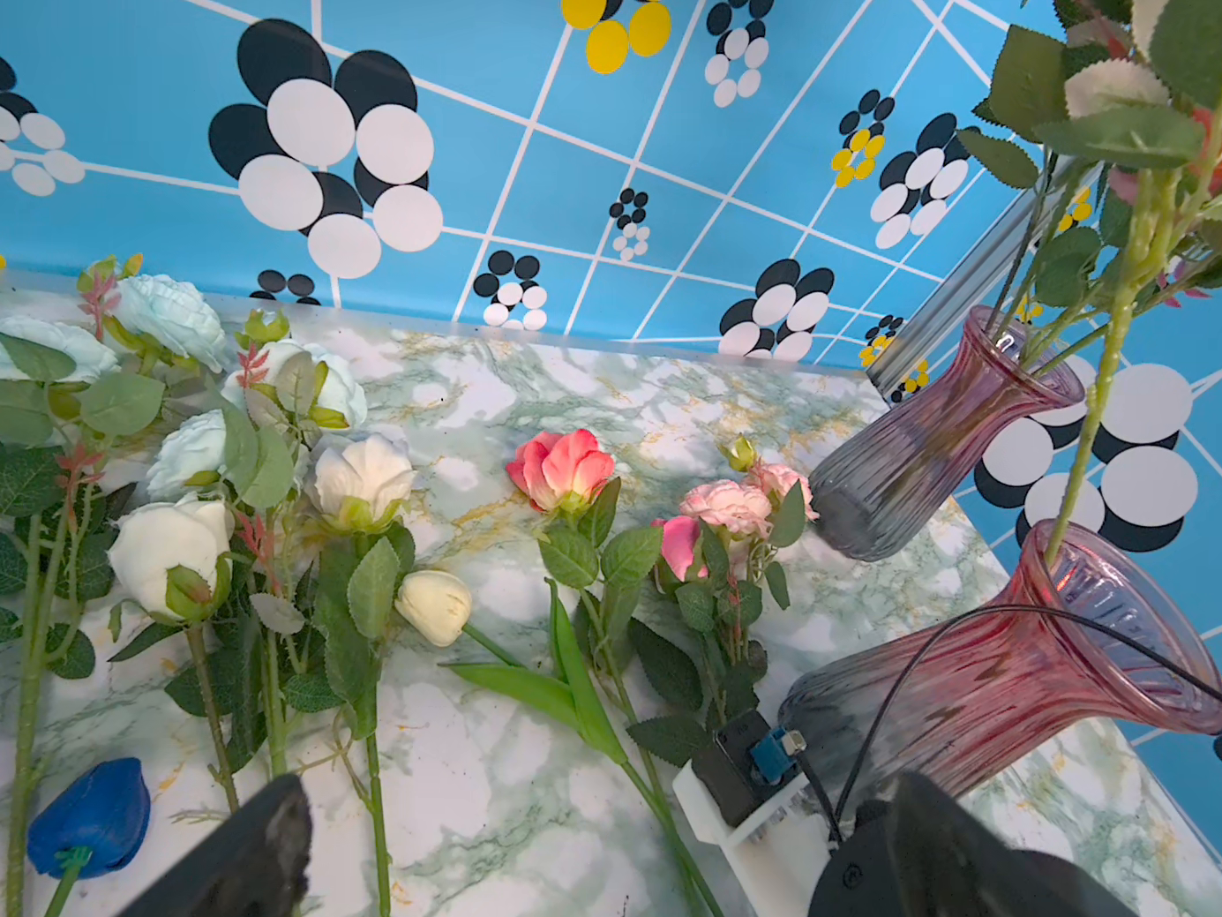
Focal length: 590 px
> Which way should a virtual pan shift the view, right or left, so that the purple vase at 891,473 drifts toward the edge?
left
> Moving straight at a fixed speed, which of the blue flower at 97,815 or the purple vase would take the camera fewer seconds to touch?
the blue flower
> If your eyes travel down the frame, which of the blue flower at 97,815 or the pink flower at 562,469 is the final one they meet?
the blue flower
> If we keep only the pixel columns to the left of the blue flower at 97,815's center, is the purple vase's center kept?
no
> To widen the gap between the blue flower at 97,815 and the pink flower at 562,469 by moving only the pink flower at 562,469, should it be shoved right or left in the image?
right
